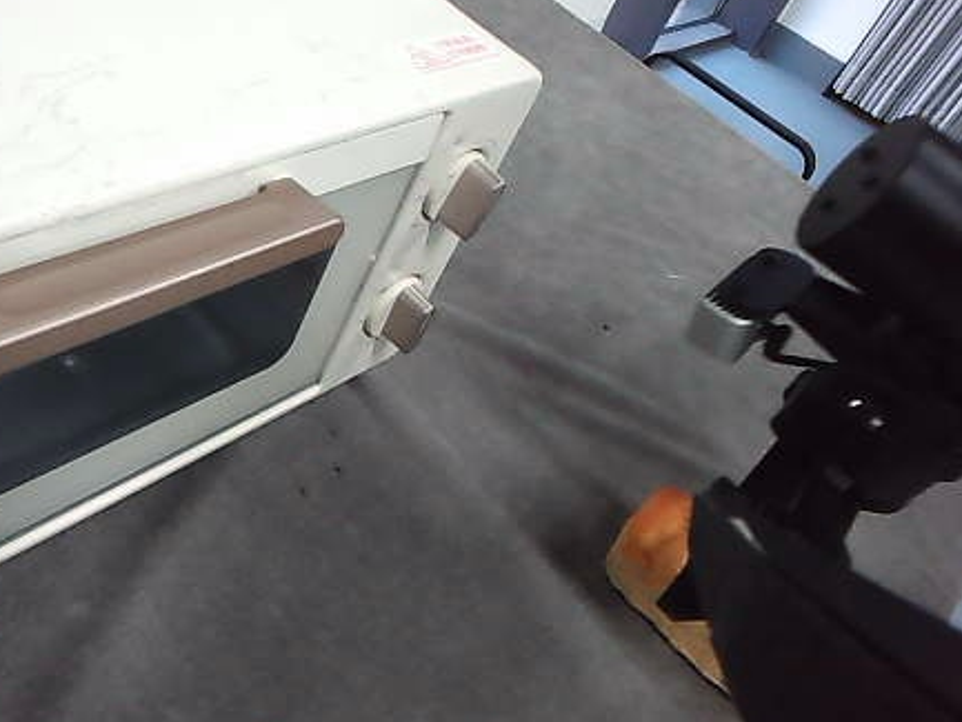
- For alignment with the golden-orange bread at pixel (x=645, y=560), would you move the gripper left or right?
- Going by the photo, right.
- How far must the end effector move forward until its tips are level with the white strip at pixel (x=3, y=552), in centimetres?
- Still 21.8cm.
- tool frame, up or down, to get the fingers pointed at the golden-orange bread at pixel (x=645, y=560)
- Move down.
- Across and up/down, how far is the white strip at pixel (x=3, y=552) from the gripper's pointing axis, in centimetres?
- Go 12.8cm to the left and 15.7cm down.
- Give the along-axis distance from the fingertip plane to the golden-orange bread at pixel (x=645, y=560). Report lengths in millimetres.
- 302mm or so.
